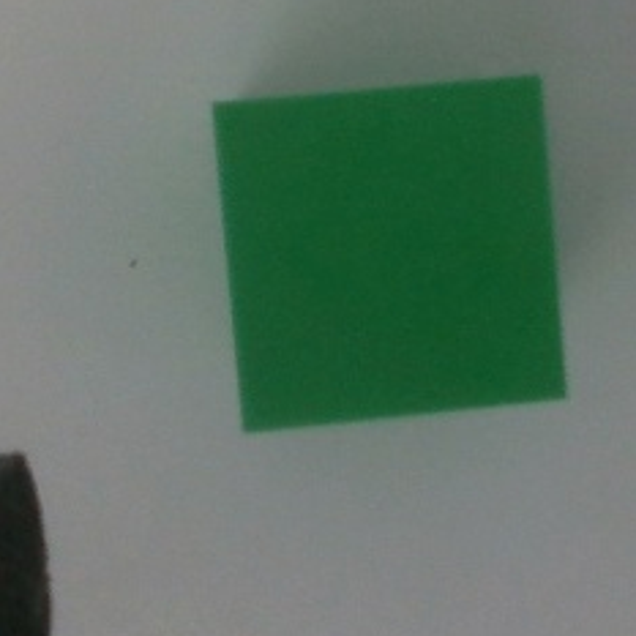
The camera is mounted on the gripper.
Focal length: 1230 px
width across the green cube: 4.6 centimeters.
range to the green cube: 17.7 centimeters.
